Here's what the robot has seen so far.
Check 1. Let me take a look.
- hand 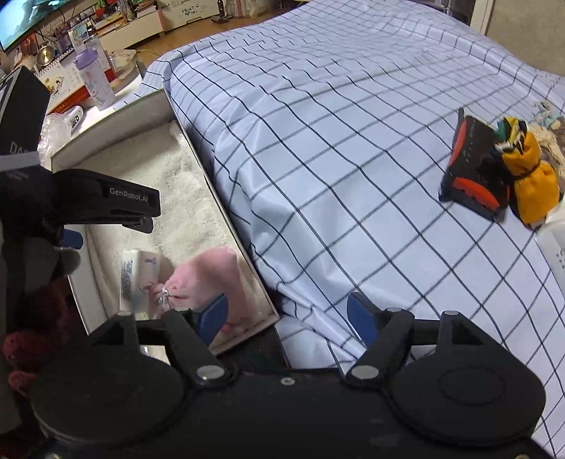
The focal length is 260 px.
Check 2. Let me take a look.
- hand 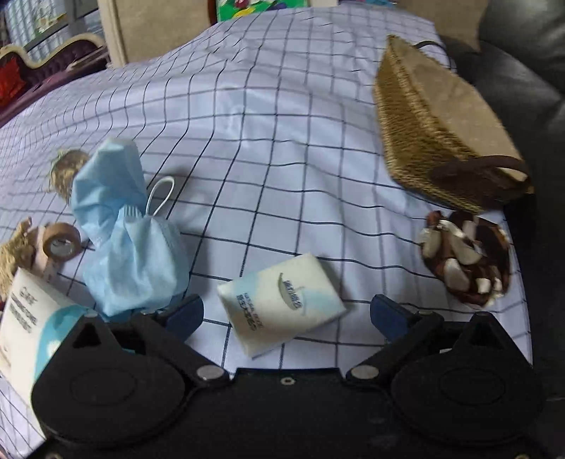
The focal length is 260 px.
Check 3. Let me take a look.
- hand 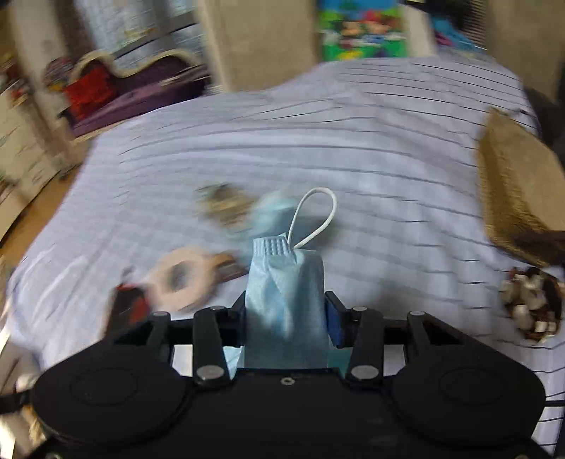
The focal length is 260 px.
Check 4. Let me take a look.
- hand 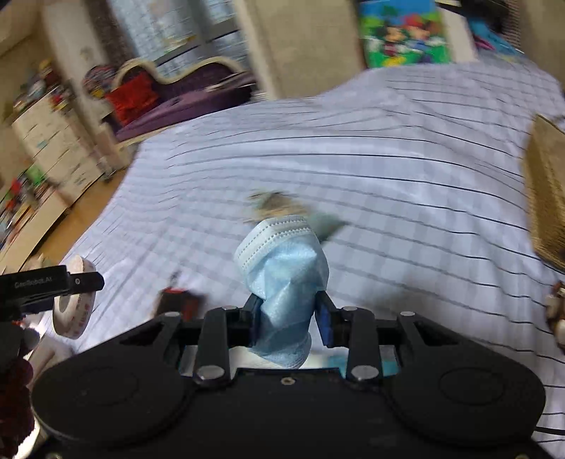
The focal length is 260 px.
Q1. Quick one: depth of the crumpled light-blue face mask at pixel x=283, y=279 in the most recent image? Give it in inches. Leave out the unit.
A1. 4.6

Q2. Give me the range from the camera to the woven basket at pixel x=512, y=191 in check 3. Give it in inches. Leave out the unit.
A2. 8.6

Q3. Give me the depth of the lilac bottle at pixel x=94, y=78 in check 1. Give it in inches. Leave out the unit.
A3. 17.2

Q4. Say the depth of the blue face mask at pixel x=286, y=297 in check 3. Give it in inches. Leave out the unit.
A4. 4.4

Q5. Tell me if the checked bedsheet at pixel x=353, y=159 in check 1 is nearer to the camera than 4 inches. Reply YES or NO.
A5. NO

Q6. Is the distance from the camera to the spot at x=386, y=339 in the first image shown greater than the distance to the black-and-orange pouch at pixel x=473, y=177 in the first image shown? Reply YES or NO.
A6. NO

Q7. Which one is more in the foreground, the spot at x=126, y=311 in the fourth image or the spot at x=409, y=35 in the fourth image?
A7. spot at x=126, y=311 in the fourth image

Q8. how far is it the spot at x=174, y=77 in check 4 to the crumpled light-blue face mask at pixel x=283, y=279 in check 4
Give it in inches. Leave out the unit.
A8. 94.8

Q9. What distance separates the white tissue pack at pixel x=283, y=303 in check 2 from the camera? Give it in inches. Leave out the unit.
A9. 6.3

